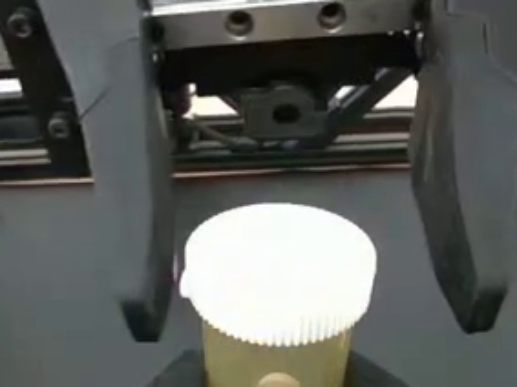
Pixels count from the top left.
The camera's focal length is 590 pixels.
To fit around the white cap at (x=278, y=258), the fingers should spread 28 mm.
